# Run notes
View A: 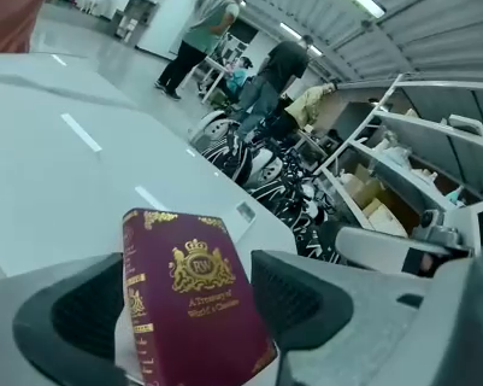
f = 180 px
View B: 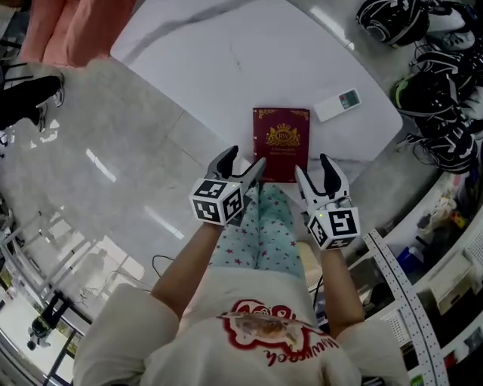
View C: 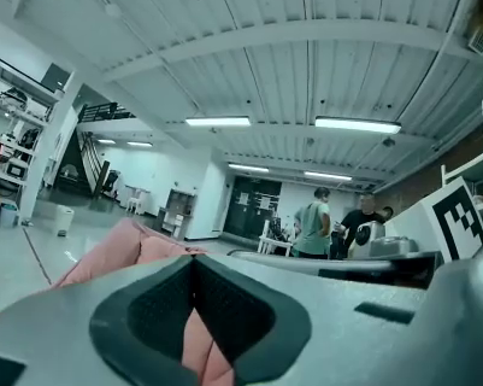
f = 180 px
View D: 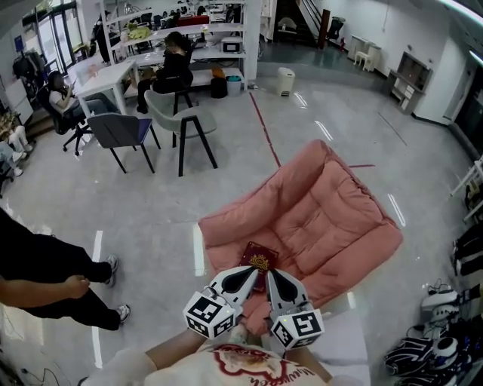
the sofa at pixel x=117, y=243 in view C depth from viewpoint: 545mm.
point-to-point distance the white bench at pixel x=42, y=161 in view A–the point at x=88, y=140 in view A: 108mm.
